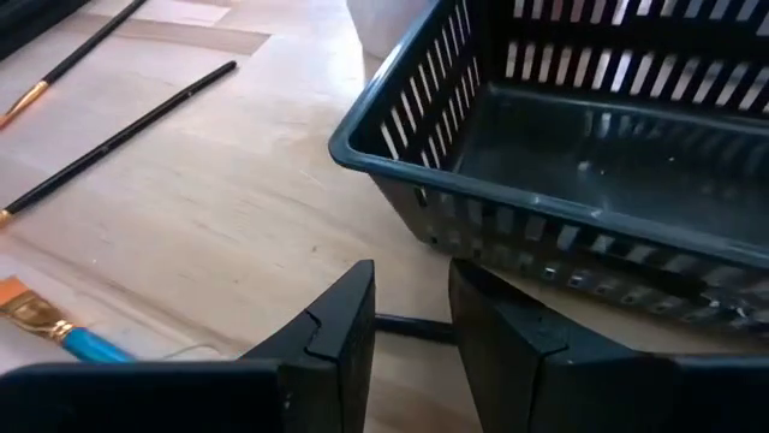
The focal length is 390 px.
(1) In a depth map from this camera where larger values mean farther, would the thin black paintbrush at (41,191) have a larger value than the thin black brush handle at (121,17)?
(a) no (b) yes
Solution: a
(2) Reading the picture as a north-up map, is the thin black paintbrush at (41,191) further south than the thin black brush handle at (121,17)?
(a) no (b) yes
Solution: b
